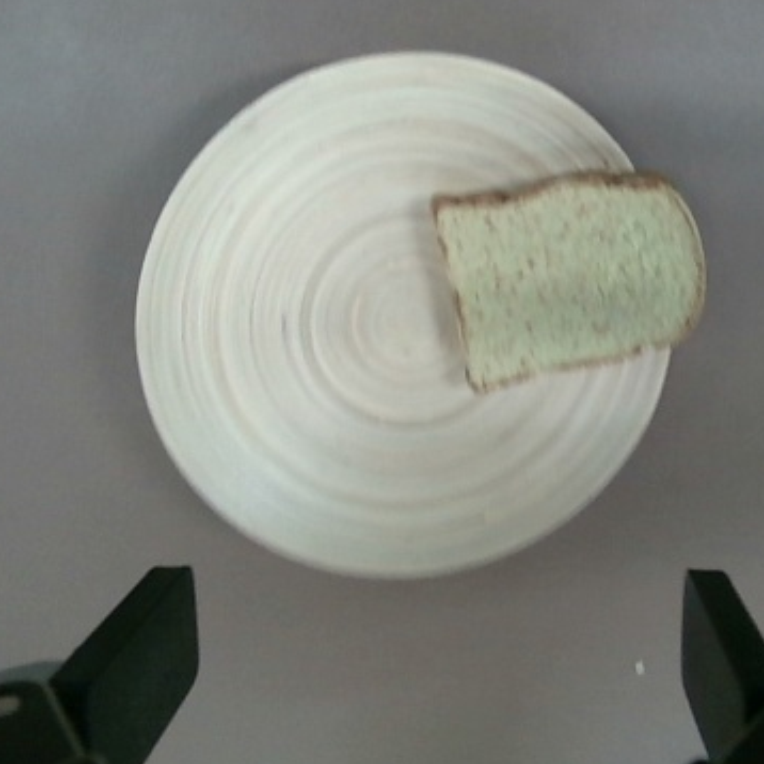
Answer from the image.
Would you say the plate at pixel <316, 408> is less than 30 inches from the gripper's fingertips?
yes

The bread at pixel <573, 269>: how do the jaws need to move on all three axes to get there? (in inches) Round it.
right 2, up 2 and forward 12

